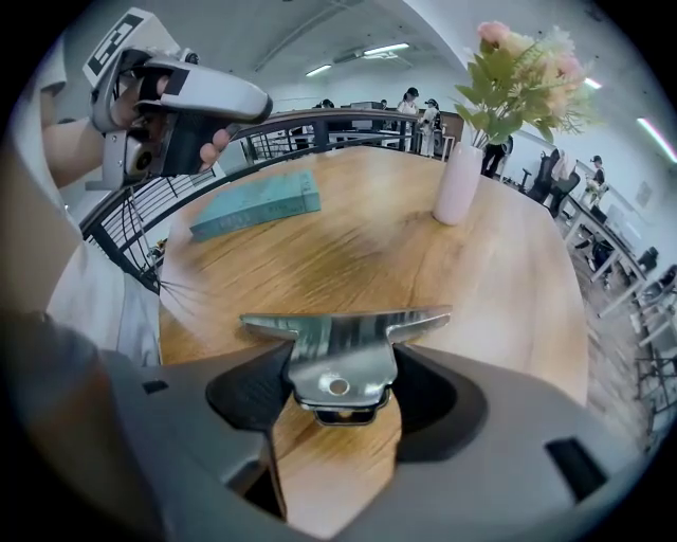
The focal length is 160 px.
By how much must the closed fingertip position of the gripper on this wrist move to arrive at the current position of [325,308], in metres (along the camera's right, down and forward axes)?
(-0.011, -0.012, 0.043)

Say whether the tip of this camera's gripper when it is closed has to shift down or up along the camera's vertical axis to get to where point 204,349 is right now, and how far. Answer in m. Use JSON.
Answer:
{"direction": "down", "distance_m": 0.033}

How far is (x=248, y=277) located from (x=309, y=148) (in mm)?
953

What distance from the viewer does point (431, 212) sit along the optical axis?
0.259 m

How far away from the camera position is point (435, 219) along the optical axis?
242 mm

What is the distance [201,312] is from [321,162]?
600 millimetres

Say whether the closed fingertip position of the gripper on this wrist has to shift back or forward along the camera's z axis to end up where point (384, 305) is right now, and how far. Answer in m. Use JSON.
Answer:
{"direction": "forward", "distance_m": 0.043}

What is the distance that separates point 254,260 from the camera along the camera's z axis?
199 millimetres

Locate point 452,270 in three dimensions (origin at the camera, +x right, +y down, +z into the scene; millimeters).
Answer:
(132, 6, 171)

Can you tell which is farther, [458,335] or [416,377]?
[458,335]

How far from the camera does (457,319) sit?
0.433ft

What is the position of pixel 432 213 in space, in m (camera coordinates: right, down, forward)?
(0.156, -0.093, 0.252)

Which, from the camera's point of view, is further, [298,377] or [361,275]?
[361,275]

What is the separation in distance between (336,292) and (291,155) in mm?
930

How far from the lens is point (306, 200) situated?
0.842 ft

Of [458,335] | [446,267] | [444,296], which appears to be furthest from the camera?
[446,267]

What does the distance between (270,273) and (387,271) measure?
14.0cm

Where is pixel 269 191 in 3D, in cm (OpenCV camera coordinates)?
(-14.3, -14.4, 27.3)

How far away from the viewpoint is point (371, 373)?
0.232 feet

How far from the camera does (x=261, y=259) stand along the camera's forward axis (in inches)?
7.86

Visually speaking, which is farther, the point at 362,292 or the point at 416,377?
the point at 362,292

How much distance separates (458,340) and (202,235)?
0.404m

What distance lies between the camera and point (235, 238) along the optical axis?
0.237m

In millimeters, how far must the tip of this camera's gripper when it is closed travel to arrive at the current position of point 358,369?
37

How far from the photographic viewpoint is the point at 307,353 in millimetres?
82

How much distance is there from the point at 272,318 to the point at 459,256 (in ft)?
0.744

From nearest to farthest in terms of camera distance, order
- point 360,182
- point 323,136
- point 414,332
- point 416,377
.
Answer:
1. point 416,377
2. point 414,332
3. point 360,182
4. point 323,136
